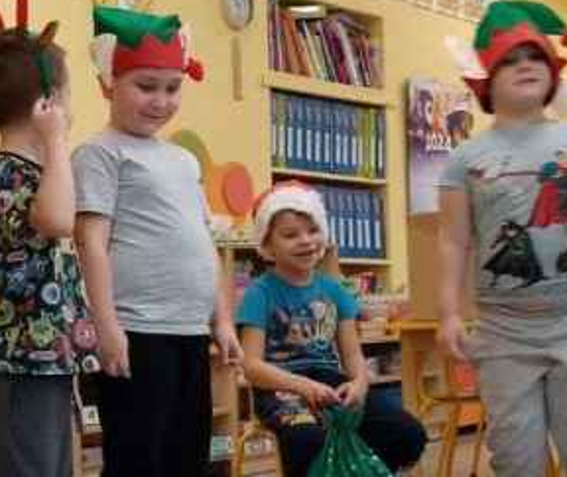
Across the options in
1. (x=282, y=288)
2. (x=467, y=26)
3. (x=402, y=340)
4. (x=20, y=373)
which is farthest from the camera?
(x=467, y=26)

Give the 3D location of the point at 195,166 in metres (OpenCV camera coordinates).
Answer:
(-0.17, -0.14, 2.46)

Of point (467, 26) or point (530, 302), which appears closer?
point (530, 302)

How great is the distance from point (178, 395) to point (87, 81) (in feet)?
7.57

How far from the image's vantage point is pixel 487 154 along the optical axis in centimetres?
263

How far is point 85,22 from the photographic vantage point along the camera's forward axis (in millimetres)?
4391

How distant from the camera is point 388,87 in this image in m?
5.97

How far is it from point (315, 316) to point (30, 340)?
113 cm

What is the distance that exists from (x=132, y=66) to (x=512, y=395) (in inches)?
40.2

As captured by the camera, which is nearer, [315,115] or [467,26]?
[315,115]

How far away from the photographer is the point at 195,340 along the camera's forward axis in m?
2.35

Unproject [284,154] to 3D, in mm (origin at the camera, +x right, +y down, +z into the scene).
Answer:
(0, -352, 5305)

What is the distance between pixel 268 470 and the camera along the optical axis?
4767mm

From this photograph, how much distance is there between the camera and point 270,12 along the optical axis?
533 cm

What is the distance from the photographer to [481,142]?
266 cm

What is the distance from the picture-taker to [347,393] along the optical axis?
9.17 feet

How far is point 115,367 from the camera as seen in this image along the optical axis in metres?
2.12

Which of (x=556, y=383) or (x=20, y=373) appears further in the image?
(x=556, y=383)

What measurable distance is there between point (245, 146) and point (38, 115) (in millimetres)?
3039

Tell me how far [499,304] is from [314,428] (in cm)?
54

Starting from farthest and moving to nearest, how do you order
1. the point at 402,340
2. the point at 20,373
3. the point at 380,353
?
the point at 380,353 > the point at 402,340 > the point at 20,373

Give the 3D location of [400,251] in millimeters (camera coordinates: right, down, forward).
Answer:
(555, 65, 5991)

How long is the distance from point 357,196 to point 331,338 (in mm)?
2809
